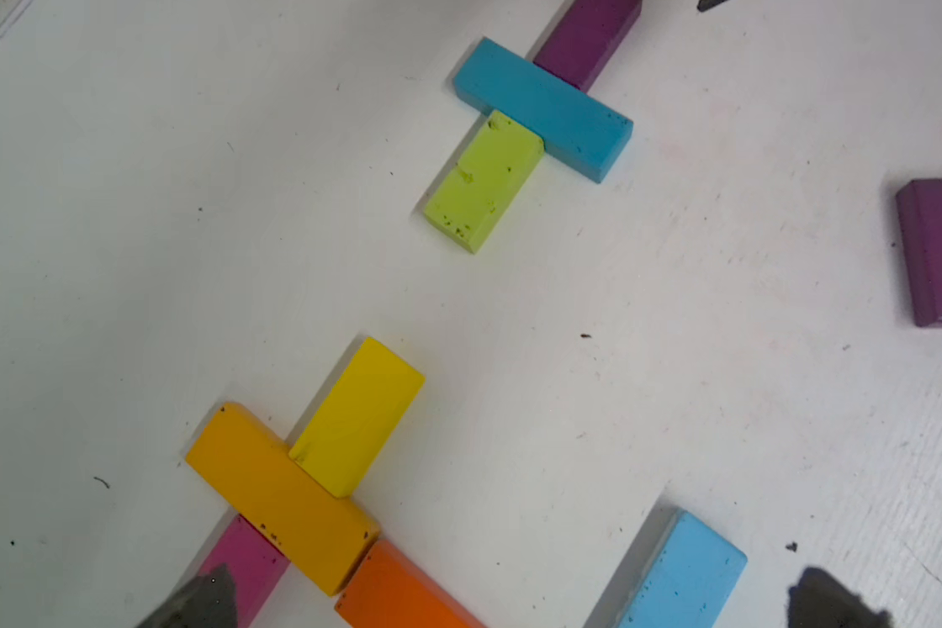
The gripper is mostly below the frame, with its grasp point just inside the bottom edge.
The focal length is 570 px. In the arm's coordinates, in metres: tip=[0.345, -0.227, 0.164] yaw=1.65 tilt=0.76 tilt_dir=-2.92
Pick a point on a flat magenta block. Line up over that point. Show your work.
Flat magenta block: at (248, 562)
Going straight down, the gripper lands at: (559, 513)
Gap right in the image ≈ -0.131 m
Gap up in the image ≈ -0.018 m
Image right, in the arm's axes = (cos(yaw), sin(yaw)) = (cos(1.65), sin(1.65)) = (-0.079, 0.997)
Image up, in the arm's axes = (-sin(yaw), cos(yaw)) = (-0.997, -0.079)
Move = gap right × image right + gap up × image up = -0.131 × (-0.079, 0.997) + (-0.018) × (-0.997, -0.079) = (0.028, -0.129) m
New position = tip + move = (0.345, -0.227) + (0.028, -0.129) = (0.373, -0.356) m
Distance to move = √(0.028² + (-0.129)²) = 0.132 m
Lined up already (within 0.02 m)? 0.132 ≥ 0.02, so no
